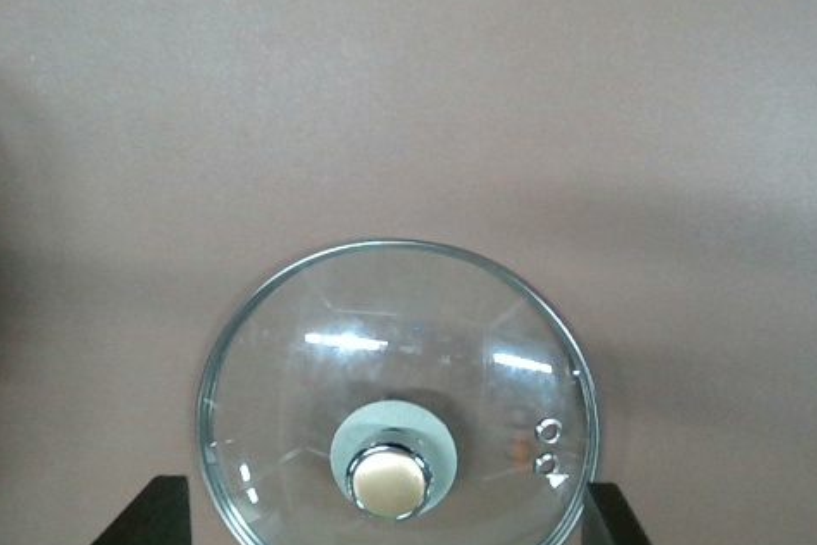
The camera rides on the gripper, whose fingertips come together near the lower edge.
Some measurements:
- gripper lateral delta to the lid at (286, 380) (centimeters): left 8
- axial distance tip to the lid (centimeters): 23
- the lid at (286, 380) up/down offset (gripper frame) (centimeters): down 3
